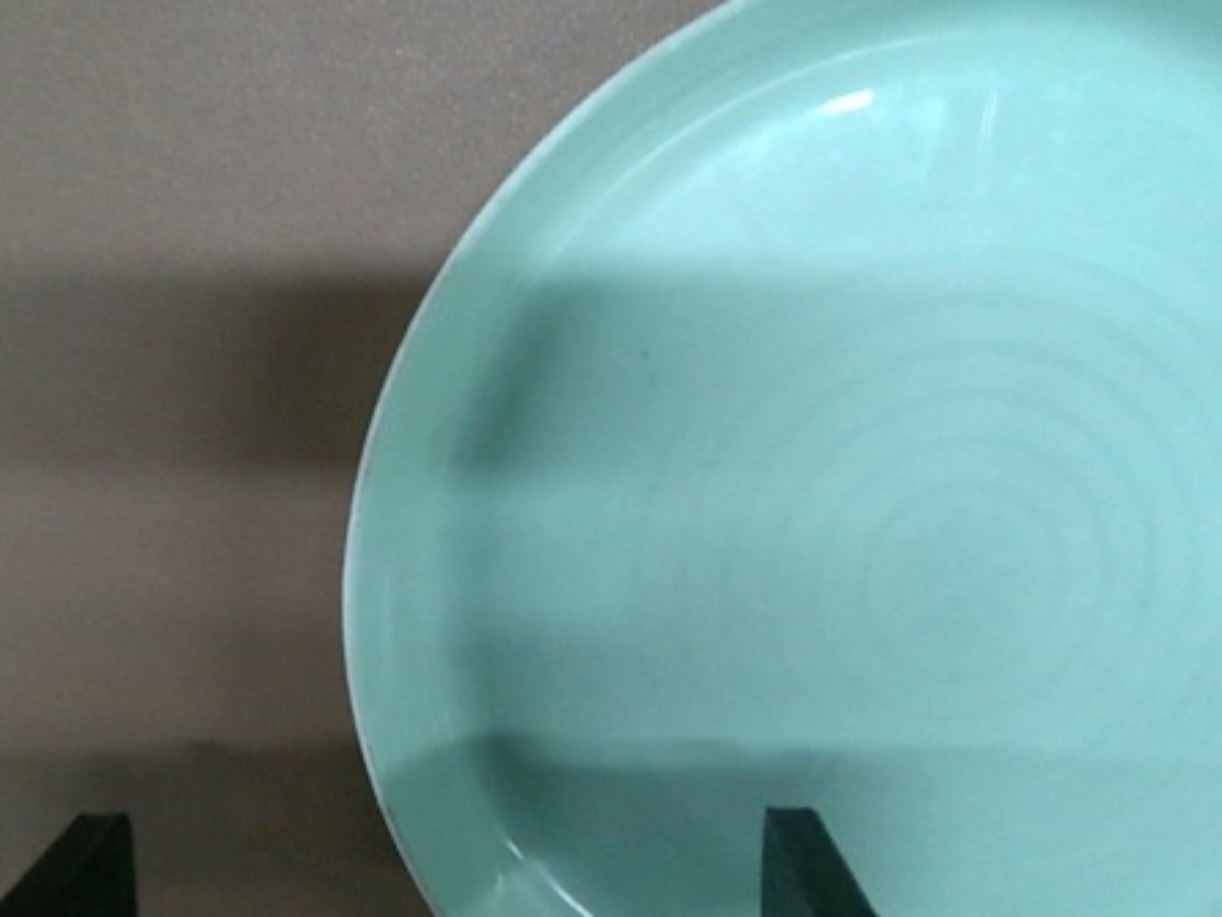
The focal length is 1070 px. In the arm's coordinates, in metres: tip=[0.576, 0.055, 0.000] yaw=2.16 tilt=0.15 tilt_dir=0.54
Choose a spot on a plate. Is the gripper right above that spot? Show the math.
Plate: at (876, 444)
Spot straight below the gripper: (448, 833)
Offset right in the image ≈ 0.064 m
Offset up in the image ≈ 0.060 m
Image right, in the arm's axes = (cos(yaw), sin(yaw)) = (cos(2.16), sin(2.16)) = (-0.556, 0.831)
Image up, in the arm's axes = (-sin(yaw), cos(yaw)) = (-0.831, -0.556)
Move = offset right × image right + offset up × image up = 0.064 × (-0.556, 0.831) + 0.060 × (-0.831, -0.556) = (-0.085, 0.020) m
New position = tip + move = (0.576, 0.055) + (-0.085, 0.020) = (0.491, 0.075) m
Distance to move = √((-0.085)² + 0.020²) = 0.087 m
Lined up (within 0.02 m)? 0.087 ≥ 0.02, so no
